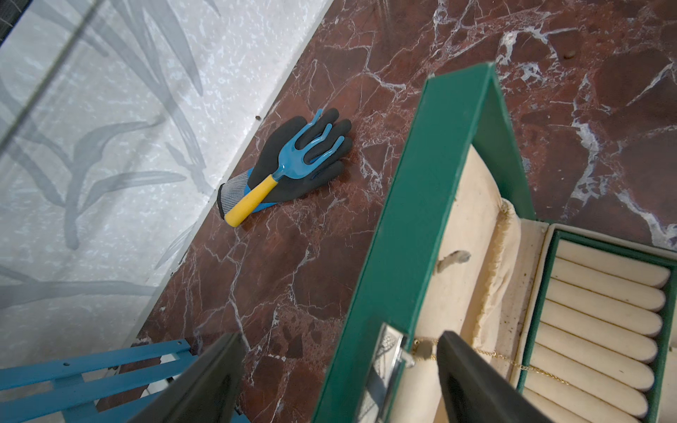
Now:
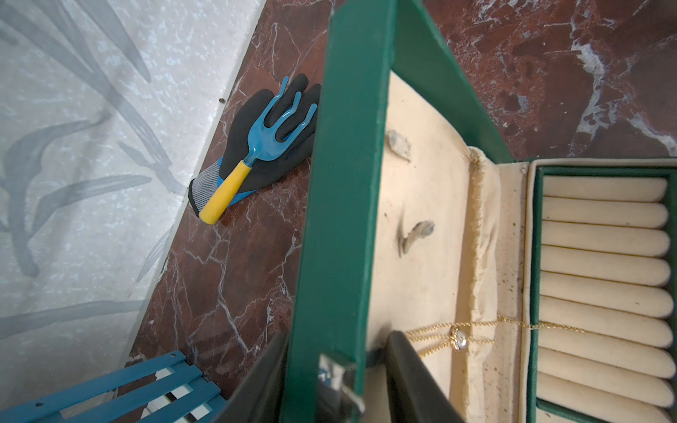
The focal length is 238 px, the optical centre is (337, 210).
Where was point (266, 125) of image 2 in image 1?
[296, 147]
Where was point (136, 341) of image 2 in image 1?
[145, 324]
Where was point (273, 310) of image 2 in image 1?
[279, 315]
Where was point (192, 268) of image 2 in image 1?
[209, 264]
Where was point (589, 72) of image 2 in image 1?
[585, 147]
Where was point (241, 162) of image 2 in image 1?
[270, 176]
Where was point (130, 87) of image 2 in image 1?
[185, 99]
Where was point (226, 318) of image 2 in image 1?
[234, 315]
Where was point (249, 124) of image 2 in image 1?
[281, 144]
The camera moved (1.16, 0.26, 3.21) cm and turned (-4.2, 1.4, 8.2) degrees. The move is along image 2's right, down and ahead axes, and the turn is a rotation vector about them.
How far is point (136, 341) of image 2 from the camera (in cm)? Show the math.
Match in image 1: (145, 324)
Lens distortion: small, but non-square pixels can throw off triangulation
Estimated depth ≈ 39.1 cm
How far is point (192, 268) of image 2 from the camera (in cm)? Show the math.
Match in image 1: (209, 264)
Lens distortion: small
Corrected for the turn = (209, 264) rotated by (4.2, -1.4, -8.2) degrees = (211, 264)
Parallax in x = 211 − 192 = 19 px
Pixels from centre = 211 − 337 = -126 px
Depth = (focal length × move right − pixels from centre × move ahead) ÷ parallax = (238 × 1.16 − (-126) × 3.21) ÷ 19 = (276.08 − (-404.46)) ÷ 19 = 680.54 ÷ 19 = 35.8 cm
